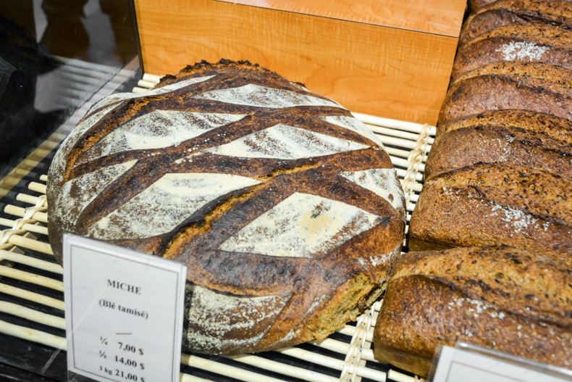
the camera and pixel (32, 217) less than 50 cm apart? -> No.
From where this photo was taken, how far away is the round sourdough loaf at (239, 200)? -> 71.4 cm.
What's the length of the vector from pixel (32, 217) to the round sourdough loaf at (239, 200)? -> 29.0 cm.
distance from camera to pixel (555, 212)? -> 71.5 cm.
